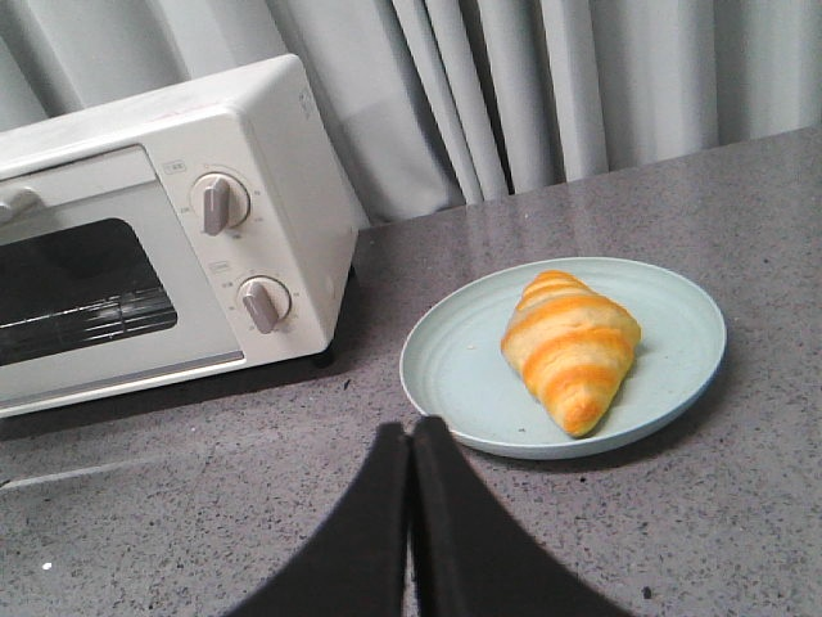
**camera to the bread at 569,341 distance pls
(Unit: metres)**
From the viewpoint of this photo, the bread at 569,341 is 0.360 m away.

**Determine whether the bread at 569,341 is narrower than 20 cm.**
yes

